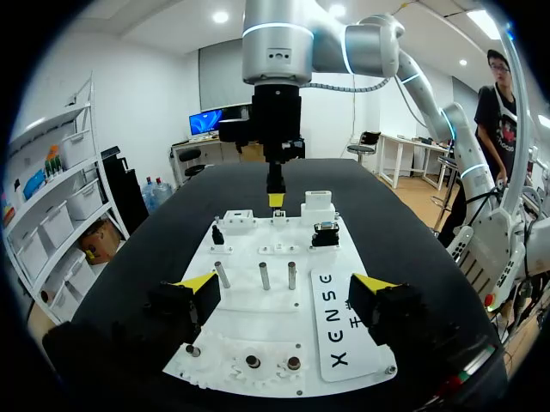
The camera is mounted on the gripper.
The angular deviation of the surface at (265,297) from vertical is 89°.
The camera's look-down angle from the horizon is 27°.
